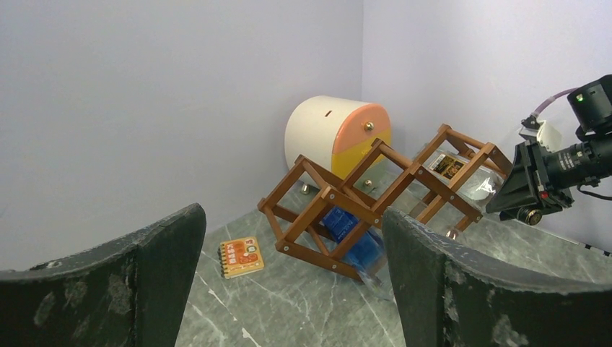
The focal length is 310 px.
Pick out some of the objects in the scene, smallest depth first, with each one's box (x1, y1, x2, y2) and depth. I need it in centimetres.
1. clear plastic bottle: [323, 207, 394, 301]; 54.7 cm
2. orange spiral notebook: [219, 236, 264, 279]; 65.6 cm
3. white cylindrical storage box: [285, 95, 392, 192]; 67.0 cm

